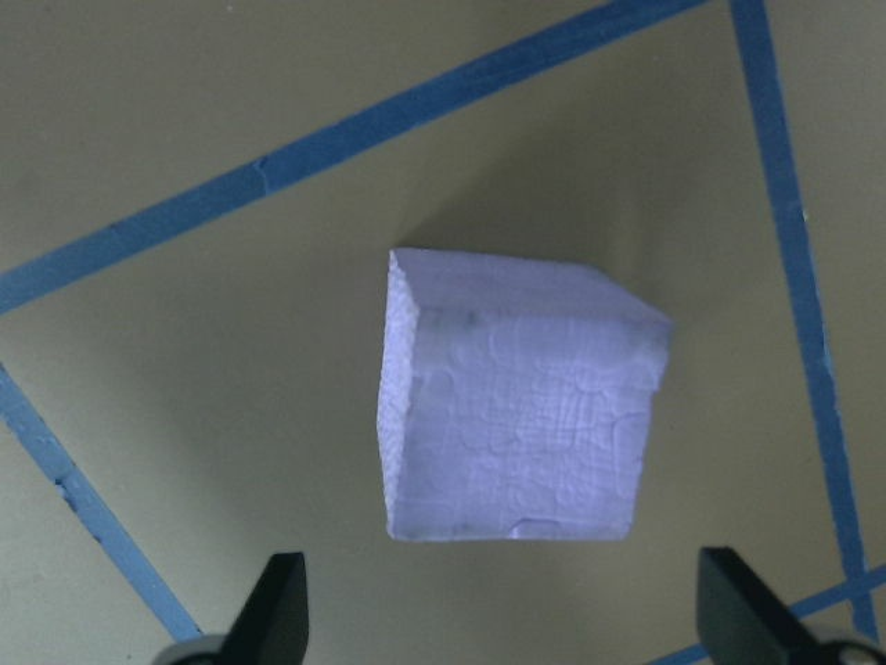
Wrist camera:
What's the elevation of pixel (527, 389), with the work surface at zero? 6.0 cm
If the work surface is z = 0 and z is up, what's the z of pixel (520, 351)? 6.0 cm
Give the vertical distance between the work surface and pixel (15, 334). 0.0 cm
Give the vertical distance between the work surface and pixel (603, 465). 6.1 cm
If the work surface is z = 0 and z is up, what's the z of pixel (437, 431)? 6.1 cm
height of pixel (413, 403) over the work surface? 6.1 cm
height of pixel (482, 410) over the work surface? 6.0 cm
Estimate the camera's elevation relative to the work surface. 18.5 cm
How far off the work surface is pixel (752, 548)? 0.0 cm
